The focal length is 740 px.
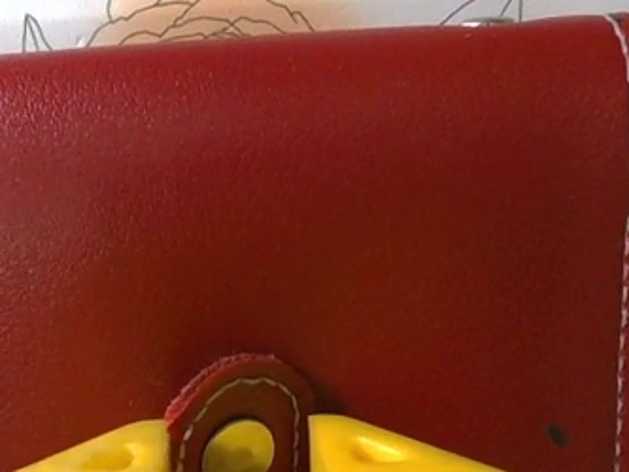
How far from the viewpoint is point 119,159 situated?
8.1 cm

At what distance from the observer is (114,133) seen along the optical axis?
3.16 inches

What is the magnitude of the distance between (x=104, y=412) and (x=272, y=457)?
2.1 cm

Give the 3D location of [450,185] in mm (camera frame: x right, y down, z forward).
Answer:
(15, -6, 85)

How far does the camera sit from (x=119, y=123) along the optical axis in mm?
80

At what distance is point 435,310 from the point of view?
0.289 feet

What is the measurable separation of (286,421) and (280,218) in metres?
0.024

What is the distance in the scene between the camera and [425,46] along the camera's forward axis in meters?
0.085

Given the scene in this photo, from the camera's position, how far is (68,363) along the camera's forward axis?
0.086 m

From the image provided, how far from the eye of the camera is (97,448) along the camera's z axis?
0.265ft

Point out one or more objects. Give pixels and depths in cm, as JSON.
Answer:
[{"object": "wallet", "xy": [208, 212], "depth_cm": 8.3}]

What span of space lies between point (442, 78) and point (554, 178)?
0.017 metres

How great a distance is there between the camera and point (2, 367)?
86 mm

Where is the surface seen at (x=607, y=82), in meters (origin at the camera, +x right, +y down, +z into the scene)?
(0.032, -0.017, 0.085)

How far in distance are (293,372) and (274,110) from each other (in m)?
0.030
